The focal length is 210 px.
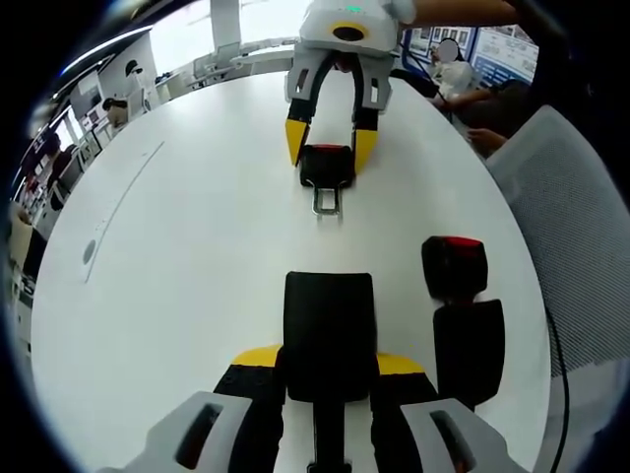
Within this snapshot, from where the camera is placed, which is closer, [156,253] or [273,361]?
[273,361]

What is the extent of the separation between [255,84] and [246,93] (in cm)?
8.2

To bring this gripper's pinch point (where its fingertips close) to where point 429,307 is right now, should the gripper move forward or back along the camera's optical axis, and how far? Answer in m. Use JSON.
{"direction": "forward", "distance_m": 0.024}

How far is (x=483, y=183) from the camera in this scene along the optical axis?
21.7cm

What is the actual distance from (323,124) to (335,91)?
182mm

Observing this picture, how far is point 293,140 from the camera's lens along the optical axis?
0.602ft

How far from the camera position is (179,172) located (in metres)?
0.211

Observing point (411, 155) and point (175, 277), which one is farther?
point (411, 155)

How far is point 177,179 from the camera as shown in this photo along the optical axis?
8.03 inches

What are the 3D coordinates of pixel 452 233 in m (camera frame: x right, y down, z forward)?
(0.123, -0.019, 0.173)

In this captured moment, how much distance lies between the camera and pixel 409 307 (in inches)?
5.50

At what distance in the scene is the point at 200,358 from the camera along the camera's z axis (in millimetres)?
117

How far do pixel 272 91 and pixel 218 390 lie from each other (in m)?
0.507

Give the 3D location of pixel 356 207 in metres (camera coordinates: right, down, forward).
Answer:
(0.029, -0.040, 0.182)

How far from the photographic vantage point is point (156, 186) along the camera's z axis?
0.659ft

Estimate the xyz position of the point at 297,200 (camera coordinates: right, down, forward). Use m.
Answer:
(-0.024, -0.047, 0.184)

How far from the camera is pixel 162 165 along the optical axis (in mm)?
224

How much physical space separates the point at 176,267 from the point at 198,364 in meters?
0.085

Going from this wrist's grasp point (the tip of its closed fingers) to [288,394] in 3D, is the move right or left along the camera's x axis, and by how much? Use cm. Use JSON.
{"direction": "left", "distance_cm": 2.3}

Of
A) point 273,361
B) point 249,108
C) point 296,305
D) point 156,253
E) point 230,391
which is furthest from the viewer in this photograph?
point 249,108

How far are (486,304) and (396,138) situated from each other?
0.240m

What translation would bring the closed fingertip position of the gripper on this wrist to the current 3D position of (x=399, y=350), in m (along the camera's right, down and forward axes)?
(0.047, 0.008, 0.010)

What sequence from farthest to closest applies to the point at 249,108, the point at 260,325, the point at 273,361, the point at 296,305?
1. the point at 249,108
2. the point at 260,325
3. the point at 296,305
4. the point at 273,361

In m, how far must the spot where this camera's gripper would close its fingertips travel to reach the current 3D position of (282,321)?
0.039

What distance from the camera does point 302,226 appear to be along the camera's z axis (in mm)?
171

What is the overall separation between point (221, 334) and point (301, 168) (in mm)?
157

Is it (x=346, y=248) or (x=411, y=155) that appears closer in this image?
(x=346, y=248)
